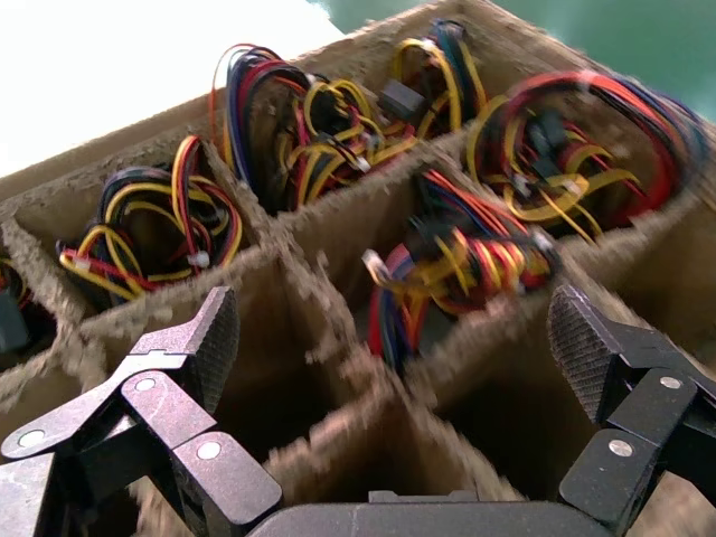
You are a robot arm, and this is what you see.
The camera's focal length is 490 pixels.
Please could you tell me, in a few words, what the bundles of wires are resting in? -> In compartments of a brown container.
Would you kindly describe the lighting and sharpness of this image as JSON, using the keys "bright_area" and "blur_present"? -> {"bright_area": "top left", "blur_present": true}
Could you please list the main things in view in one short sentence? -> The view shows bundles of coloured wires, a divided brown container with rough edges, and a dark two-fingered gripper.
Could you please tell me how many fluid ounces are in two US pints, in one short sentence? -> There are 32 US fluid ounces in two US pints.
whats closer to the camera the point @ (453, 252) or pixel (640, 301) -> the point @ (453, 252)
